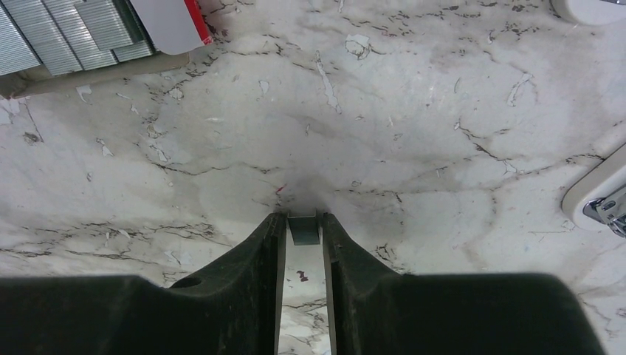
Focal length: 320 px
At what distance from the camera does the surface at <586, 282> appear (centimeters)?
Around 17.1 centimeters.
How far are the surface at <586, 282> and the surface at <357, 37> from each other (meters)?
About 0.181 meters apart.
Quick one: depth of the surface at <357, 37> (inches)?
Roughly 4.1 inches.
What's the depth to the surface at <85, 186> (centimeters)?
The camera is 14.4 centimeters from the surface at <85, 186>.
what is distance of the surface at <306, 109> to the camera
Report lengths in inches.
It's roughly 4.7 inches from the lens.
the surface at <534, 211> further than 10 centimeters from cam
Yes
